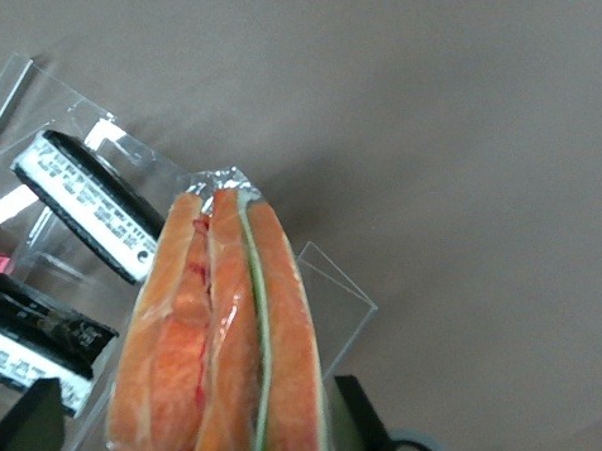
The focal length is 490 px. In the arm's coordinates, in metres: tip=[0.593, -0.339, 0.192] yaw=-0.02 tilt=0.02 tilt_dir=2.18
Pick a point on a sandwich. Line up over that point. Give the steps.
Sandwich: pixel (220, 342)
Going straight down, the gripper lands at: (201, 383)
Gap right in the picture ≈ 0.008 m
Gap up in the picture ≈ 0.024 m
Picture right, in the arm's axes = (cos(yaw), sin(yaw)) = (cos(-0.02), sin(-0.02)) = (1.000, -0.020)
Picture up, in the arm's axes = (-sin(yaw), cos(yaw)) = (0.020, 1.000)
Move = gap right × picture right + gap up × picture up = 0.008 × (1.000, -0.020) + 0.024 × (0.020, 1.000) = (0.008, 0.024) m
New position = tip + move = (0.593, -0.339) + (0.008, 0.024) = (0.601, -0.315) m
Distance to move = √(0.008² + 0.024²) = 0.025 m
Lined up before the move (within 0.02 m)? 0.025 ≥ 0.02, so no
